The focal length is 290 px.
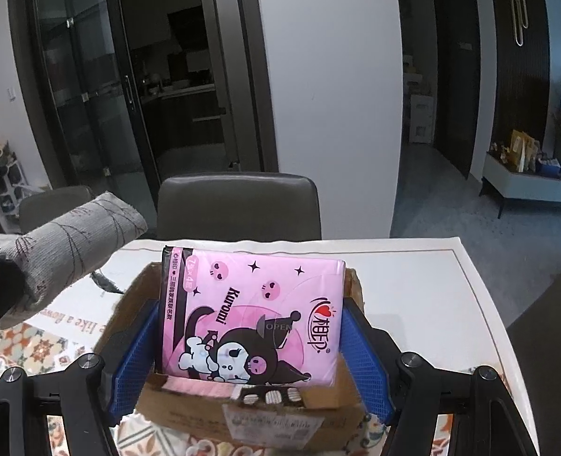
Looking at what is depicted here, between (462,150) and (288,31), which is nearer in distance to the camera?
(288,31)

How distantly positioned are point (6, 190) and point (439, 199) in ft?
10.55

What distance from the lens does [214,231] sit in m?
0.61

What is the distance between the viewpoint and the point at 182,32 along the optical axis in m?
2.66

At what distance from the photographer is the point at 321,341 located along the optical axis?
102 millimetres

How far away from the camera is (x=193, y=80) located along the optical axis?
10.220 feet

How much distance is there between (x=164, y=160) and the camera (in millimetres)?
3086

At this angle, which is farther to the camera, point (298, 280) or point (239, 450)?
point (239, 450)

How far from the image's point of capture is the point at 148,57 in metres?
2.94

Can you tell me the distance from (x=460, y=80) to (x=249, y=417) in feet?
10.15

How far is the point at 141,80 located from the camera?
3079 mm

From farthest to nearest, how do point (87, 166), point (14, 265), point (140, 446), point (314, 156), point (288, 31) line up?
point (87, 166)
point (314, 156)
point (288, 31)
point (140, 446)
point (14, 265)

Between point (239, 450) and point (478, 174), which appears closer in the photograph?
point (239, 450)

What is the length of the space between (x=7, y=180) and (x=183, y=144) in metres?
2.24

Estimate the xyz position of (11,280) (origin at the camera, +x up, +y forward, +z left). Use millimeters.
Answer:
(-20, 70, 97)

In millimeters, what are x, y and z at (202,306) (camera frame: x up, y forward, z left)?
(-29, 100, 28)

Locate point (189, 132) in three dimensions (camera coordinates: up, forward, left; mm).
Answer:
(1149, 3219, 1077)

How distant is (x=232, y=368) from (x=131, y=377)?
0.04 meters

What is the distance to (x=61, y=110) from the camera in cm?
131.5

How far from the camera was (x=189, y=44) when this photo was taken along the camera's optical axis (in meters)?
2.79

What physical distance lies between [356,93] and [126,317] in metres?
1.19

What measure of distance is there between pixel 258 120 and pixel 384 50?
672 mm

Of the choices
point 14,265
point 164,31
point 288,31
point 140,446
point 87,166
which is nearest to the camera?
point 14,265
